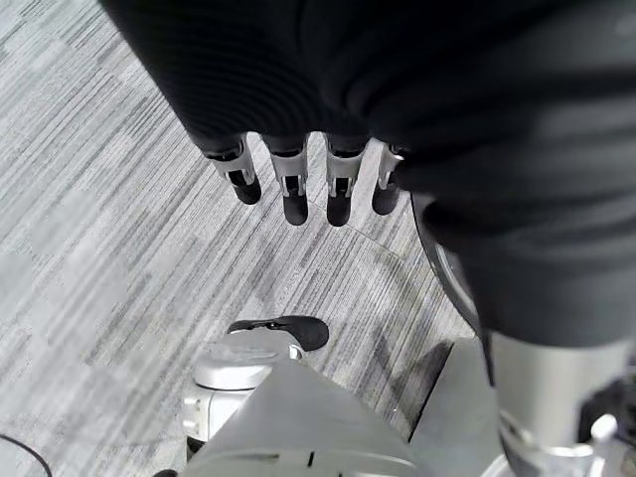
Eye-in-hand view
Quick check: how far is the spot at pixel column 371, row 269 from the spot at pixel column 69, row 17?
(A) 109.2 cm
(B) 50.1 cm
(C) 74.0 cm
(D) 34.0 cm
(C)
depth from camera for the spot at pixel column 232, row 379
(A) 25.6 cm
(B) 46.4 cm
(A)
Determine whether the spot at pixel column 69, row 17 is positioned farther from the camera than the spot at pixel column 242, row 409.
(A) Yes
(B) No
(A)
